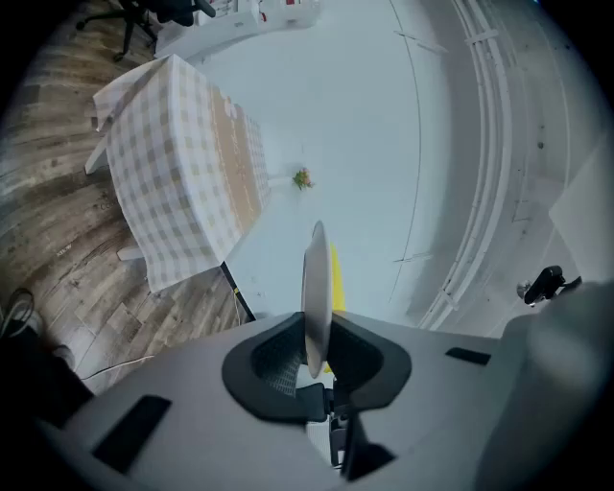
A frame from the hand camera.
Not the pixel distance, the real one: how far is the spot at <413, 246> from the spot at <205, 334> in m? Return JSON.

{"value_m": 2.38}

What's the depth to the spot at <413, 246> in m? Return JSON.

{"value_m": 1.53}

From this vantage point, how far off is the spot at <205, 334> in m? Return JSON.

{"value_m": 1.02}

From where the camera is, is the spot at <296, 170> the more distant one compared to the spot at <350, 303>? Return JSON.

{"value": false}

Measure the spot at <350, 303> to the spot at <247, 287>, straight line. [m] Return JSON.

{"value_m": 1.39}

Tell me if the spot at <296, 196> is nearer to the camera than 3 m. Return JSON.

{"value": true}

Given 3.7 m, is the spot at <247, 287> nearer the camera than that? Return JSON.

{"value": true}

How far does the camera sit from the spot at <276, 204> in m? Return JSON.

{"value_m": 1.21}

